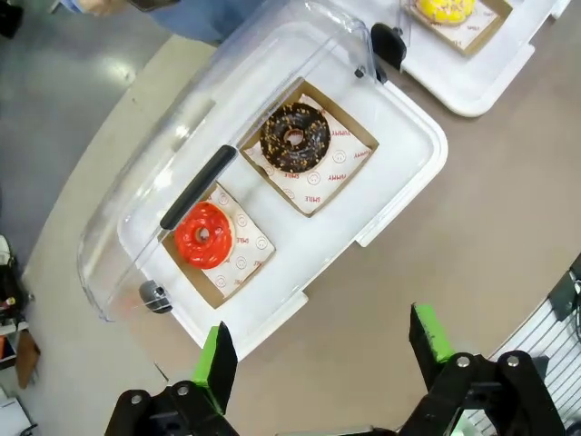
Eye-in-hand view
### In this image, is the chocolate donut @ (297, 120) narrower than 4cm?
no

